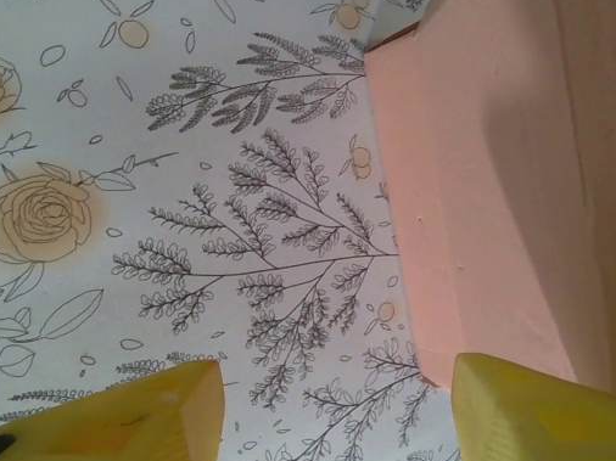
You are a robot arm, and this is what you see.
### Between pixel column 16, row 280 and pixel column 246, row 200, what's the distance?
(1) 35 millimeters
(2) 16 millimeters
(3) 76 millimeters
3

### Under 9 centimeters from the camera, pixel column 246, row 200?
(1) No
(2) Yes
1

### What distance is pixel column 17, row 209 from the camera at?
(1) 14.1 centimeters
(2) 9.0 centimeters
1

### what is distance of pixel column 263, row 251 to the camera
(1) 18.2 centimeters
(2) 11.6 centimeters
1

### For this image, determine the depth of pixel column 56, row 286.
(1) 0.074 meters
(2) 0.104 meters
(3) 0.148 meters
3

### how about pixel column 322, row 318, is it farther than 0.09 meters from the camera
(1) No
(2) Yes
2

